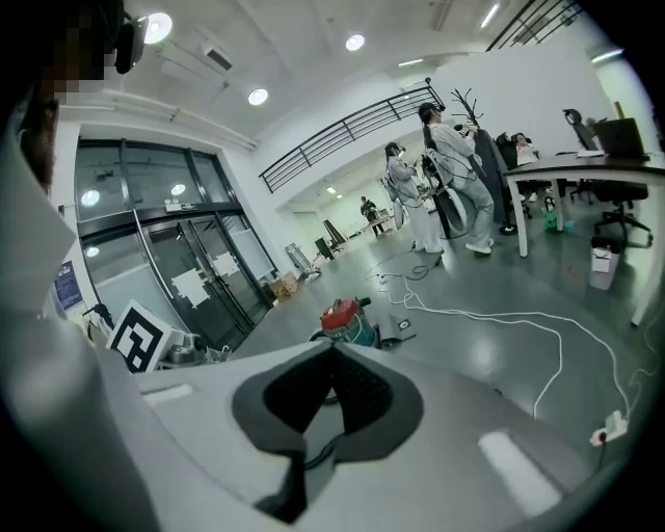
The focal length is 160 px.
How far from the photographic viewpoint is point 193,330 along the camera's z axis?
68.24 inches

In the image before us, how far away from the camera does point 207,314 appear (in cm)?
204.6

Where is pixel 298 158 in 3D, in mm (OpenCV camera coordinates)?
(-1098, -3302, 4240)

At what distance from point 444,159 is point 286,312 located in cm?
308.3

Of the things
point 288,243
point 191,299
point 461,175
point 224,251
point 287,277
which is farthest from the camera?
point 288,243

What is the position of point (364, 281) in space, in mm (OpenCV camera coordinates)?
(452, 241, 2336)

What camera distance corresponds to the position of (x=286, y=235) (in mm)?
4846

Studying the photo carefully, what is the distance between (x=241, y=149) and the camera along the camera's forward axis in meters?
4.04

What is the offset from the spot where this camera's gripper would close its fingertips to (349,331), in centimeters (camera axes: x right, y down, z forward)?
(10.4, 36.9, 83.7)

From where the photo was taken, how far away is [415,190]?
5.893ft

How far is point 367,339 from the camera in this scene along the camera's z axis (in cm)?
99.7

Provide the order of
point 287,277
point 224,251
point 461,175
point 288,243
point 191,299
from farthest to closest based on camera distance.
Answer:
point 288,243 → point 287,277 → point 224,251 → point 191,299 → point 461,175

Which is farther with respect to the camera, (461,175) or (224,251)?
(224,251)

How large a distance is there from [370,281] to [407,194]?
1.29 meters

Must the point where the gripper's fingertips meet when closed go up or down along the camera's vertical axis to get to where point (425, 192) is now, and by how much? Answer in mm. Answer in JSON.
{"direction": "up", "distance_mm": 1040}

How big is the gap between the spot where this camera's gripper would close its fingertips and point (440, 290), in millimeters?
1526

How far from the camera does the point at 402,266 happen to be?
2.10 m

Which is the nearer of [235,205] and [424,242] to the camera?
[424,242]

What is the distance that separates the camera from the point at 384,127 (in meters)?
3.52

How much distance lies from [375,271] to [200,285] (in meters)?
2.89

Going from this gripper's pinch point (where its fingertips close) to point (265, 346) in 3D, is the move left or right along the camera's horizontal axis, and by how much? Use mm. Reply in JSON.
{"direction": "left", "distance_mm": 928}

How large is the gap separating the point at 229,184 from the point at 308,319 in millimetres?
4140

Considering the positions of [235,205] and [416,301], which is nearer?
[416,301]

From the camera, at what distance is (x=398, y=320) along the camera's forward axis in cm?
122.8

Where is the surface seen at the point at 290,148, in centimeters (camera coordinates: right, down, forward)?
(-137.6, -367.9, 415.7)

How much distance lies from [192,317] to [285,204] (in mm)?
4141

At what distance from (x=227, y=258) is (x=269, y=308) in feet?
4.69
